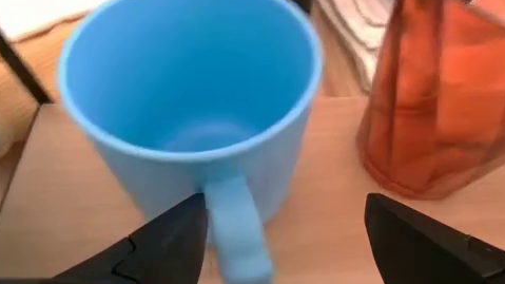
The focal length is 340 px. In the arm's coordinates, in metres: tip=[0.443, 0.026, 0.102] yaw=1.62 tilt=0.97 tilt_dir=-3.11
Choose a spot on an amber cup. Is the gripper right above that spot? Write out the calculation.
Amber cup: pixel (481, 83)
Spot straight below the gripper: (276, 269)
Offset right in the picture ≈ 0.063 m
Offset up in the picture ≈ 0.034 m
Picture right, in the arm's axes = (cos(yaw), sin(yaw)) = (cos(1.62), sin(1.62)) = (-0.049, 0.999)
Picture up, in the arm's axes = (-sin(yaw), cos(yaw)) = (-0.999, -0.049)
Move = offset right × picture right + offset up × picture up = 0.063 × (-0.049, 0.999) + 0.034 × (-0.999, -0.049) = (-0.037, 0.061) m
New position = tip + move = (0.443, 0.026) + (-0.037, 0.061) = (0.406, 0.087) m
Length of the move = √((-0.037)² + 0.061²) = 0.071 m
Lined up (within 0.02 m)? 0.071 ≥ 0.02, so no
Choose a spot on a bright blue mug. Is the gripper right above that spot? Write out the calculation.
Bright blue mug: pixel (191, 62)
Spot straight below the gripper: (276, 269)
Offset right in the picture ≈ -0.042 m
Offset up in the picture ≈ 0.081 m
Picture right, in the arm's axes = (cos(yaw), sin(yaw)) = (cos(1.62), sin(1.62)) = (-0.049, 0.999)
Picture up, in the arm's axes = (-sin(yaw), cos(yaw)) = (-0.999, -0.049)
Move = offset right × picture right + offset up × picture up = -0.042 × (-0.049, 0.999) + 0.081 × (-0.999, -0.049) = (-0.079, -0.046) m
New position = tip + move = (0.443, 0.026) + (-0.079, -0.046) = (0.364, -0.020) m
Length of the move = √((-0.079)² + (-0.046)²) = 0.091 m
Lined up (within 0.02 m)? 0.091 ≥ 0.02, so no
